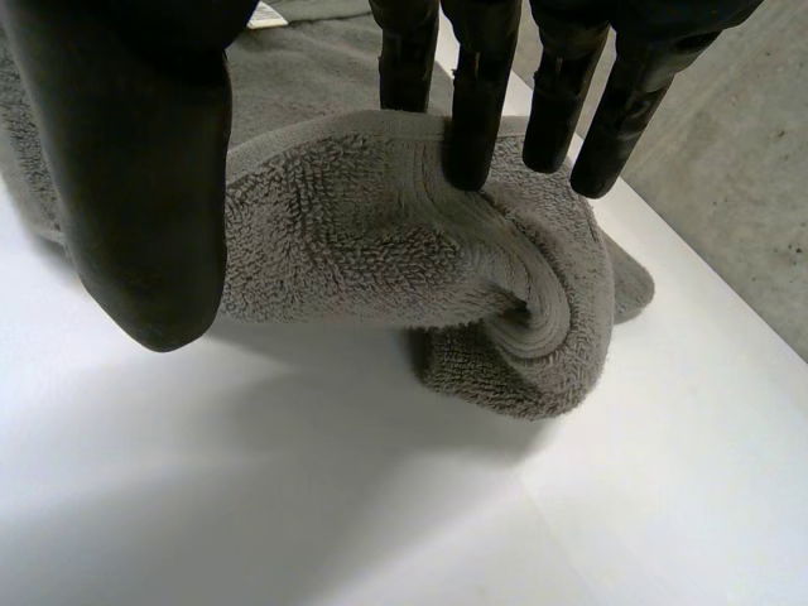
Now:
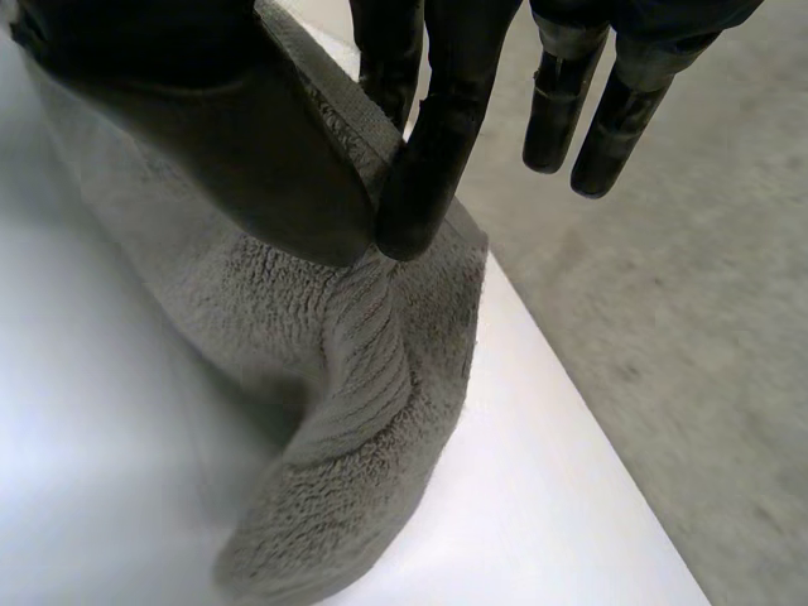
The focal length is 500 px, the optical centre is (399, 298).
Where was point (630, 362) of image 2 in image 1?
[794, 243]
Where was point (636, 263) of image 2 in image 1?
[789, 129]
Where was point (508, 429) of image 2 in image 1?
[675, 326]
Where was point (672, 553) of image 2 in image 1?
out of view
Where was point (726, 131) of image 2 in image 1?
out of view
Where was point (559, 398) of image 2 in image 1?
[715, 293]
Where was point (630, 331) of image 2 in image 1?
[790, 207]
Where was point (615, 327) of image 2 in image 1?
[769, 207]
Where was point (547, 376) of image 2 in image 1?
[696, 273]
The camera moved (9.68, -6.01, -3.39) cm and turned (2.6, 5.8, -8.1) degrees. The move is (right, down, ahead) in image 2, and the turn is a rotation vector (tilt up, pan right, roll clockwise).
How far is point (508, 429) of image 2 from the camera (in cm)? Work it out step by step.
Same point in image 1: (675, 326)
Lens distortion: small
With the camera's turn undone = (675, 326) rotated by (-2.6, -5.8, 8.1) degrees = (606, 380)
Disparity in x = 606 − 508 = 98 px
Pixels from centre = 606 − 399 = 207 px
Depth = (focal length × move right − pixels from centre × move ahead) ÷ disparity = (500 × 9.68 − 207 × (-3.39)) ÷ 98 = (4840 − (-701.73)) ÷ 98 = 5541.73 ÷ 98 = 56.5 cm
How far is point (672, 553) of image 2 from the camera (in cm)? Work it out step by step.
Same point in image 1: out of view, so can't triangulate
Estimated depth ≈ 58.6 cm
